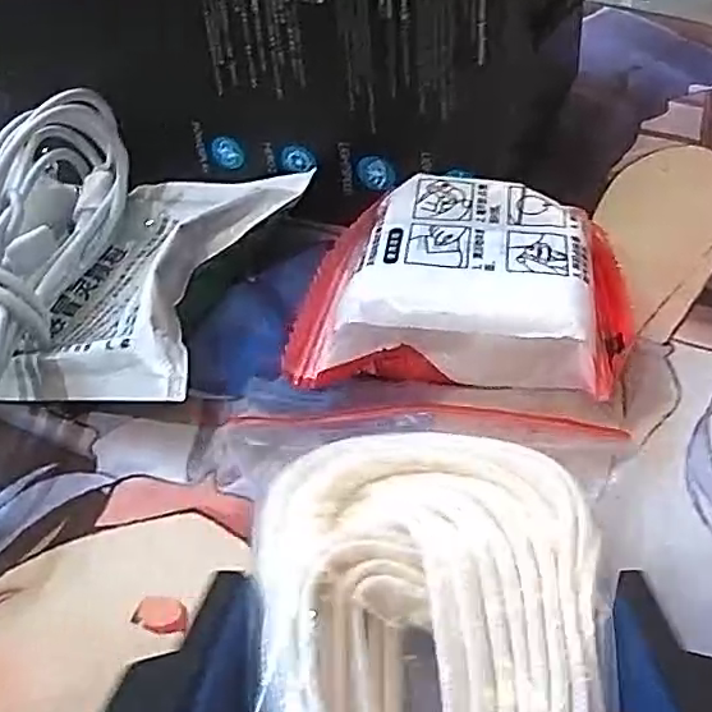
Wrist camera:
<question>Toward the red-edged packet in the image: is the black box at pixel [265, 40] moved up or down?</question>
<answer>Down</answer>
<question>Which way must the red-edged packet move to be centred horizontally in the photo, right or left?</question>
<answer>Left</answer>
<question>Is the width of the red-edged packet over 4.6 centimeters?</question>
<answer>Yes</answer>
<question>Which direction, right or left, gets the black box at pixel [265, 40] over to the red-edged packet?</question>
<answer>Right</answer>
